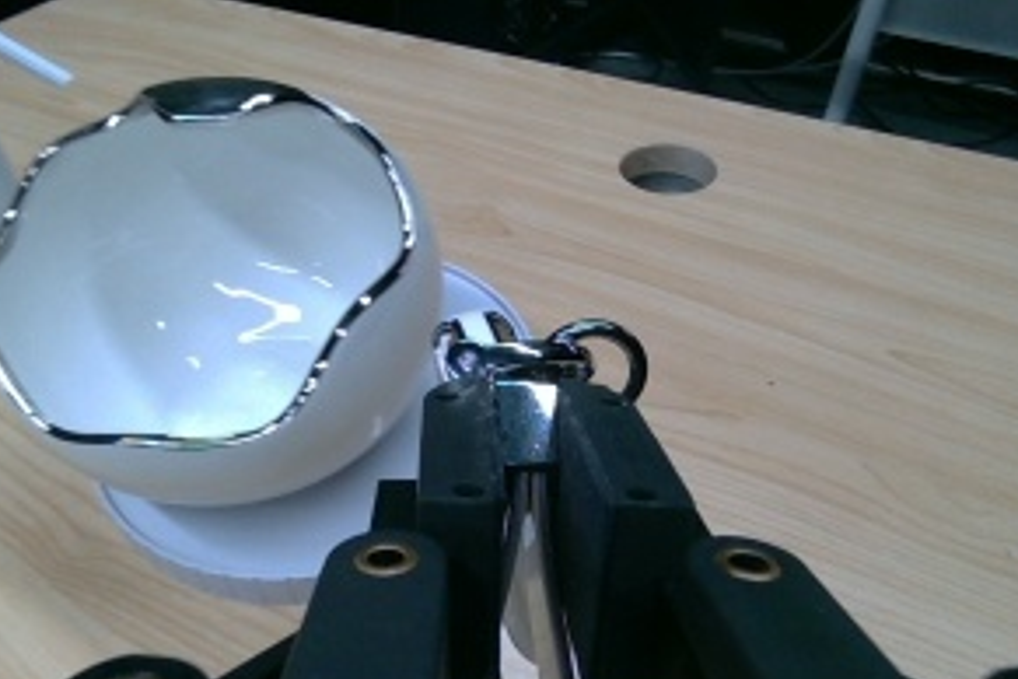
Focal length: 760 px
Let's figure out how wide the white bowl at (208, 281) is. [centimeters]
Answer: Around 12.2 cm.
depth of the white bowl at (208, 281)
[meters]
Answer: Around 0.278 m.
